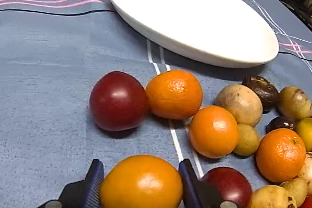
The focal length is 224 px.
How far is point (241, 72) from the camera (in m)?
0.250
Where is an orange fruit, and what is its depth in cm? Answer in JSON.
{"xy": [141, 188], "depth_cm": 9.9}
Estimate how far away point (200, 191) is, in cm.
8.9
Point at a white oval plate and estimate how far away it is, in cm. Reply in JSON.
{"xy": [191, 17], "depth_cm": 30.4}
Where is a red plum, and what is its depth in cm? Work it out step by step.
Position in the image: (118, 105)
Endpoints: (108, 73), (127, 130)
Size in pixels = sqrt((127 - 108)^2 + (130 - 73)^2) = 60 px
Physical size: about 4.1 cm
Distance from the camera = focal length * physical size / size in pixels = 224 * 4.1 / 60 = 15.3 cm
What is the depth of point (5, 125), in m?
0.145
